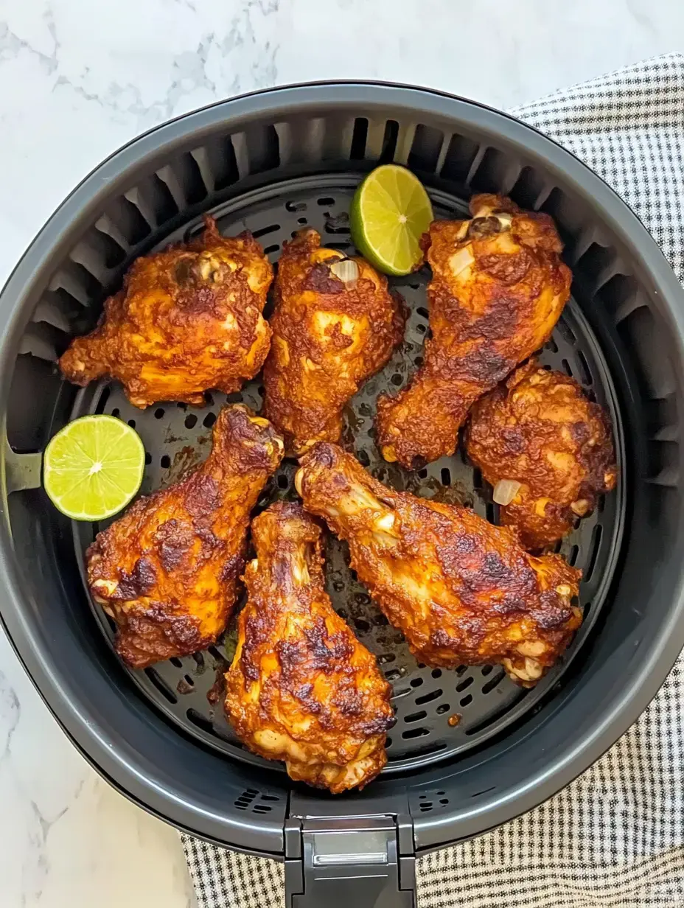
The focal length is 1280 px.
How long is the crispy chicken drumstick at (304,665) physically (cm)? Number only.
10.5
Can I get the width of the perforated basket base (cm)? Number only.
22.0
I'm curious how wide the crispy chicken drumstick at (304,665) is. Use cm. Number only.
5.1
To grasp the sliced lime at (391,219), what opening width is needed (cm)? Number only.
4.2
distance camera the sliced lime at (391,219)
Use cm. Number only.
49.3
